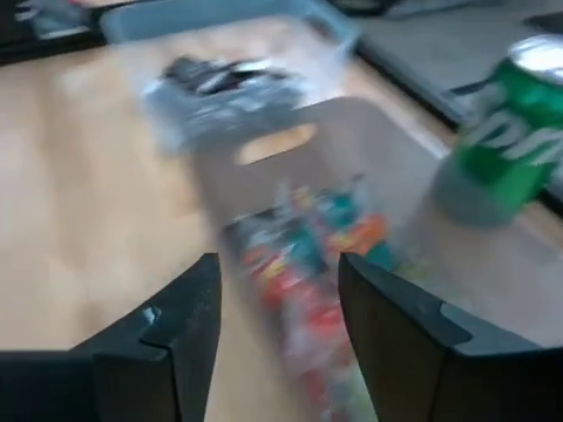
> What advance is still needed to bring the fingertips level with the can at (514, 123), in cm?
13.2 cm
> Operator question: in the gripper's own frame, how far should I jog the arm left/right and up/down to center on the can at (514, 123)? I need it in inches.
5.6 in to the right, 0.9 in up
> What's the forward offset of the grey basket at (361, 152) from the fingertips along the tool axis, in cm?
19.5 cm
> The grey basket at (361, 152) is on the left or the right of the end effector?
right
